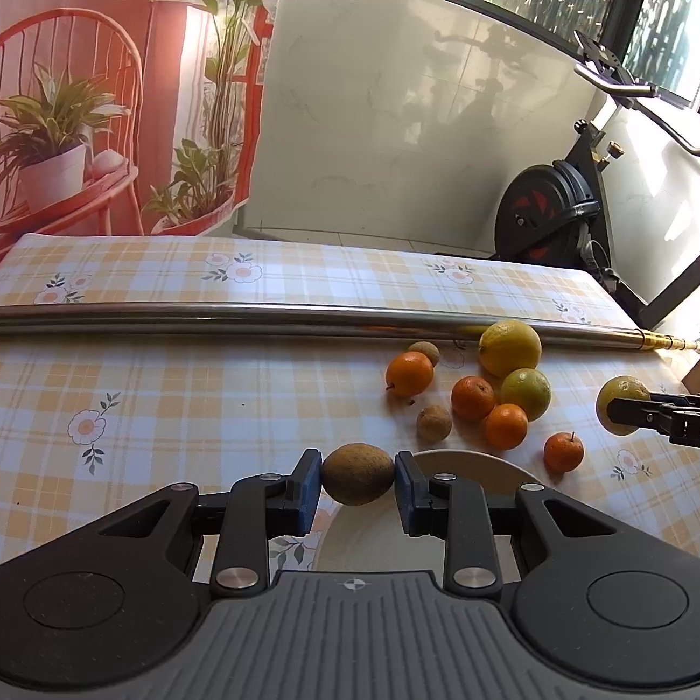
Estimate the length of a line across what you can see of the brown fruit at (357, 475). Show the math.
Physical span ≈ 2.1 cm
Edges: (357, 443), (357, 505)
Span in the image = 505 - 443 = 62 px
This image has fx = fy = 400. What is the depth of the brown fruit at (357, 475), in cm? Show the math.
Distance from the camera = focal length · physical span / span in the image = 400 · 2.1 / 62 = 13.5 cm
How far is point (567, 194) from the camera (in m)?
1.080
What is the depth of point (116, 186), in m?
0.618
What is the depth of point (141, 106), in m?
0.574
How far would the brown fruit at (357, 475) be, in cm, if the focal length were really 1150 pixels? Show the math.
Distance from the camera = focal length · physical span / span in the image = 1150 · 2.1 / 62 = 39.0 cm
